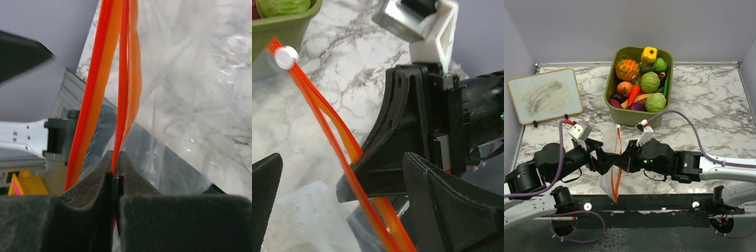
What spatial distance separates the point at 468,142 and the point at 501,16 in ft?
2.107

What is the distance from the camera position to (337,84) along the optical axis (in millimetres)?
513

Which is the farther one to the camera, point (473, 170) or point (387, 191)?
point (473, 170)

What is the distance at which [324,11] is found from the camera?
0.599 meters

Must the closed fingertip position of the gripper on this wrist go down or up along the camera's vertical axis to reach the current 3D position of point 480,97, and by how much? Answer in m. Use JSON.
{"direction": "up", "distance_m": 0.042}

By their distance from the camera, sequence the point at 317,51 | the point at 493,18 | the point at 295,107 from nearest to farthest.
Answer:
the point at 295,107 → the point at 317,51 → the point at 493,18

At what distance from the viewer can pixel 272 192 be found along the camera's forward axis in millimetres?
122

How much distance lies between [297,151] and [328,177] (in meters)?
0.074

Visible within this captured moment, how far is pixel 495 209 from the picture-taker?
0.060m

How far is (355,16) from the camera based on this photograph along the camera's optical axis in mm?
647

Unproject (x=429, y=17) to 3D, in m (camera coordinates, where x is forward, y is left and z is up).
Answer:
(0.167, -0.036, 0.077)

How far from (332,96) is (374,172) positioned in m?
0.337

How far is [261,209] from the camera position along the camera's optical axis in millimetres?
108

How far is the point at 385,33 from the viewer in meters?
0.674

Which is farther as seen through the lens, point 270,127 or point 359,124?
point 359,124

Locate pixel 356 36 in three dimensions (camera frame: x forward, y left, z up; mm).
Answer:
(612, 60, 241)

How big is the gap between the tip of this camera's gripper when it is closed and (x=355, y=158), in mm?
47

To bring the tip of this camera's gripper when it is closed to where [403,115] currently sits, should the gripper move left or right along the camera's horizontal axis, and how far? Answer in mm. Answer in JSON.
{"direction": "right", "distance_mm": 42}

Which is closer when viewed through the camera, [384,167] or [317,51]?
[384,167]

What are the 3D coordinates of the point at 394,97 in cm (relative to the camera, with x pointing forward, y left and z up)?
(18.1, -1.2, 2.2)

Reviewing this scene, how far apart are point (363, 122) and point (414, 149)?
1.055ft

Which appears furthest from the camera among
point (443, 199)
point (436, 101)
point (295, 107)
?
point (295, 107)

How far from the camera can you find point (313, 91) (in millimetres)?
170

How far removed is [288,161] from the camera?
390 mm

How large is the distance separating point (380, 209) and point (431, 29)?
0.496ft

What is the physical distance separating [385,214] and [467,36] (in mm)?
712

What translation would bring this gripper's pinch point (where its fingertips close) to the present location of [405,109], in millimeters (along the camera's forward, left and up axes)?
(28, -44, 33)
